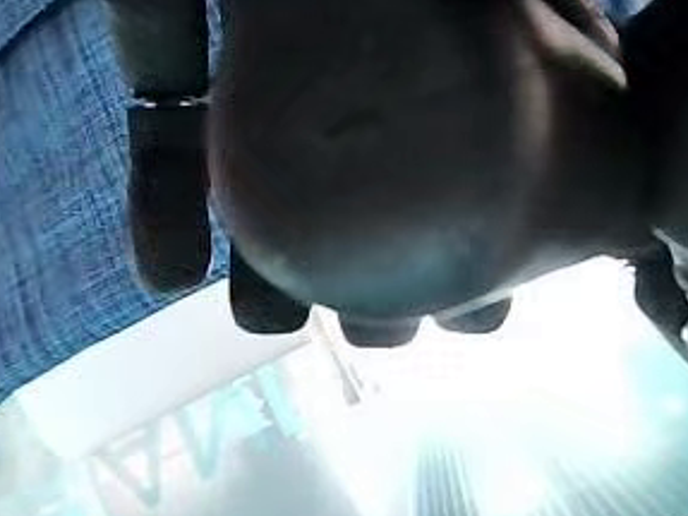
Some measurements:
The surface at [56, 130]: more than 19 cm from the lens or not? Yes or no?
yes
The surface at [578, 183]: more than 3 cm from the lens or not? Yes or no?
yes
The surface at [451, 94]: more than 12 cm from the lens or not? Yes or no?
no
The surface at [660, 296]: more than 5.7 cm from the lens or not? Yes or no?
yes
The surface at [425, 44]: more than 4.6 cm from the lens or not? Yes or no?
yes
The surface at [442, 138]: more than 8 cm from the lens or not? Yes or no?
no
